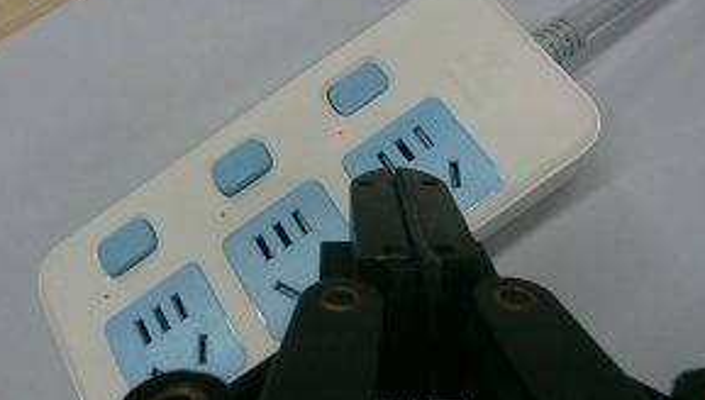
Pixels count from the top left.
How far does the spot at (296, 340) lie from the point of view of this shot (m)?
0.065 meters
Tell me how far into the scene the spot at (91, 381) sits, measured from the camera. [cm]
15.1 centimeters
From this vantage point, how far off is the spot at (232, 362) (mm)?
145 millimeters
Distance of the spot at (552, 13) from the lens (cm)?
18.8 centimeters
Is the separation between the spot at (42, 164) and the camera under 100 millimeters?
No
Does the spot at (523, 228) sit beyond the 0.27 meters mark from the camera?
No
